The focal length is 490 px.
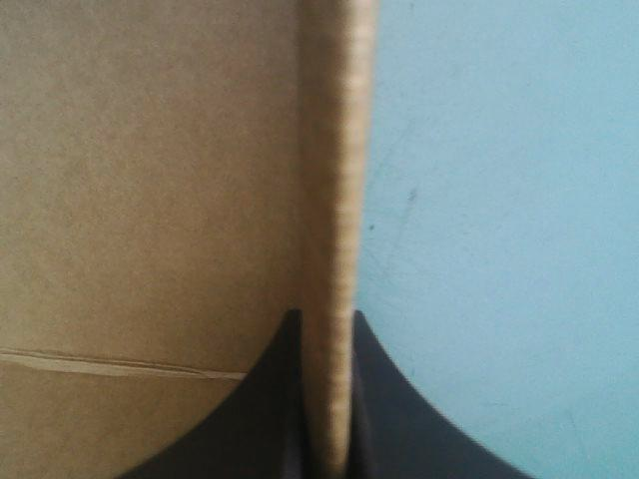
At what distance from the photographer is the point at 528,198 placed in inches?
14.00

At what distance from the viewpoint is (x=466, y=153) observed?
36.0 centimetres

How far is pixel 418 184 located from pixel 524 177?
2.98 inches

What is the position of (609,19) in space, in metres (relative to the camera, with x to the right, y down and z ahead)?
(0.216, -0.146, 0.369)

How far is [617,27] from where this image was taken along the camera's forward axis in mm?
368

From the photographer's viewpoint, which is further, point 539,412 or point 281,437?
point 539,412

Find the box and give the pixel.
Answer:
[150, 179]

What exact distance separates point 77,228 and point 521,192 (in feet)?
0.969

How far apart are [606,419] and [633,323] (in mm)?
68

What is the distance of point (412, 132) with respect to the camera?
0.362 meters

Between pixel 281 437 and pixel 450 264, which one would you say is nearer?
pixel 281 437

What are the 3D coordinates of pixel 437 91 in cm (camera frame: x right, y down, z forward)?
(8.8, -9.3, 36.6)

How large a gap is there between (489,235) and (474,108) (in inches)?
3.69

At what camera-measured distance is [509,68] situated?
367 millimetres

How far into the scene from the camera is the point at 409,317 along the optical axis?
347 mm

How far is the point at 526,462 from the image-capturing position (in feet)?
1.094

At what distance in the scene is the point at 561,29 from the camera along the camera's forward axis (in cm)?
37.0
